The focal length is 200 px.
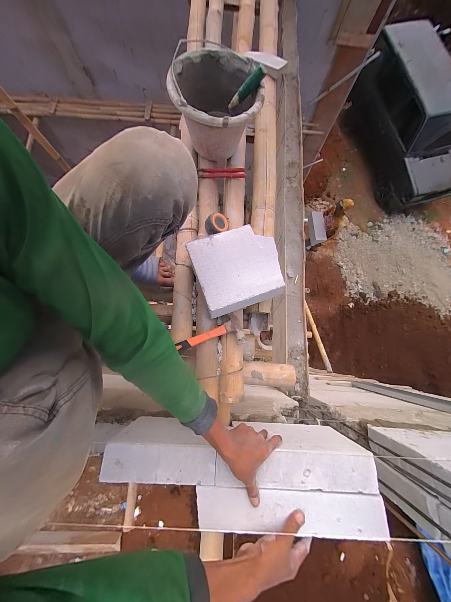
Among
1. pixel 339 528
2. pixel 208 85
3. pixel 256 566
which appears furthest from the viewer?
pixel 208 85

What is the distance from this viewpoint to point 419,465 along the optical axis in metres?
0.44

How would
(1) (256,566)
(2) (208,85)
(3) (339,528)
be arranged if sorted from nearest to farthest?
(1) (256,566) → (3) (339,528) → (2) (208,85)

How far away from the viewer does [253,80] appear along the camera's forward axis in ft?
1.70

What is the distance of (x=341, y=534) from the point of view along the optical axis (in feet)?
1.30

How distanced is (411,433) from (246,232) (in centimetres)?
76.9

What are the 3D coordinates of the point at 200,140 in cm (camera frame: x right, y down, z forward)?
(-7.4, -47.5, 58.0)

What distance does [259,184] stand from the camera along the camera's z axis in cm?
64.2

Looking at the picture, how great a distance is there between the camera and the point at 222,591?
0.30 metres

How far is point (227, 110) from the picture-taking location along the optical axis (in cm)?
58.5

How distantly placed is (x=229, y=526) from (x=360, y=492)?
0.28m

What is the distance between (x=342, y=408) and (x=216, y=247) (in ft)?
2.80

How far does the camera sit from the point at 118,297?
257mm

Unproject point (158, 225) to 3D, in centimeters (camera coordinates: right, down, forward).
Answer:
(-9.5, -10.6, 27.6)

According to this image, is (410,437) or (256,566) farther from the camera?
(410,437)

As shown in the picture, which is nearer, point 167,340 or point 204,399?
point 167,340

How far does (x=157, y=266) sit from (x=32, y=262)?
45.2 cm

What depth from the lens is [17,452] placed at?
0.521 feet

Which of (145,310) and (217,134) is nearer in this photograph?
(145,310)

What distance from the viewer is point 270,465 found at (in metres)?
0.43

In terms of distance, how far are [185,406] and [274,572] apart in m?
0.32

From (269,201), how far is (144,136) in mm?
474

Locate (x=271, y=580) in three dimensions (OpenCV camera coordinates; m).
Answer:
(0.077, 0.470, 0.331)
